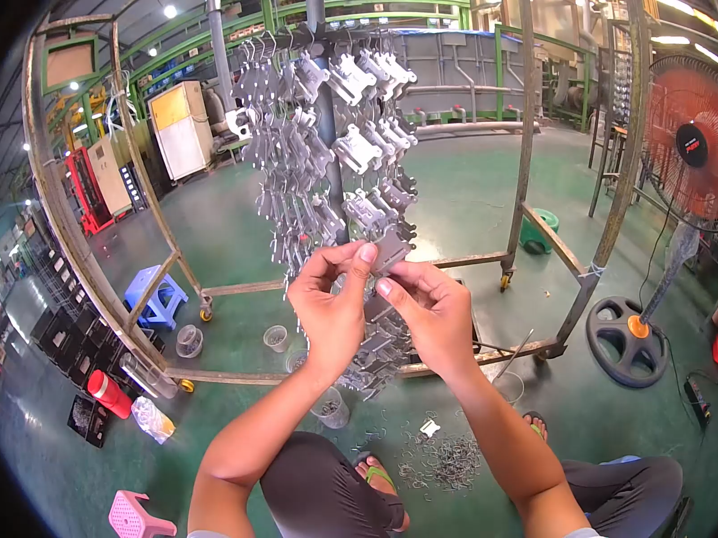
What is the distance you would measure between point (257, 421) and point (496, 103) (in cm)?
445.5

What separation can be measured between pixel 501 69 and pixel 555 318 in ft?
12.209

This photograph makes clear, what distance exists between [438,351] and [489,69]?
4058mm

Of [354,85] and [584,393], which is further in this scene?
[584,393]

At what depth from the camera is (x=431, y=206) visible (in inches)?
73.95

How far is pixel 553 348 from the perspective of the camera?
716 mm

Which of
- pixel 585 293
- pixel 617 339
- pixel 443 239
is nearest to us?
pixel 585 293

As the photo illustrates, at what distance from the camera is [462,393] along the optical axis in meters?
0.261

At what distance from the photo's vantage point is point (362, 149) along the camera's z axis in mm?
300

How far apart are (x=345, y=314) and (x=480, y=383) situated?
16.2cm

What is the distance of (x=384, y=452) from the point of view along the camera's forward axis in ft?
2.263

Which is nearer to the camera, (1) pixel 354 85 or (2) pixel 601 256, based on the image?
(1) pixel 354 85

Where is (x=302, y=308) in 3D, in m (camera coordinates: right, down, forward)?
(-0.055, 0.038, 0.264)

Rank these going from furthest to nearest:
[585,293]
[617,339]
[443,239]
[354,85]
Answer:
[443,239] → [617,339] → [585,293] → [354,85]

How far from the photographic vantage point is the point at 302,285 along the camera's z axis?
0.862 feet

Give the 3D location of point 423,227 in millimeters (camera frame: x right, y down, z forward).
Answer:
(399, -261, 1666)

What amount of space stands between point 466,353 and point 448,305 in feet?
0.182

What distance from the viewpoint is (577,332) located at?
2.747 ft

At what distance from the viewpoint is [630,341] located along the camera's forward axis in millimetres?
662

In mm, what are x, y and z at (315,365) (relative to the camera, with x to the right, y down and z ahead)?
(-46, 99, 270)

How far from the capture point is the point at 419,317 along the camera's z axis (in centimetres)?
26.8

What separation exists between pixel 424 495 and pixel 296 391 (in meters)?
0.624

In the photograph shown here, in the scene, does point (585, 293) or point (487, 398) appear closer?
point (487, 398)
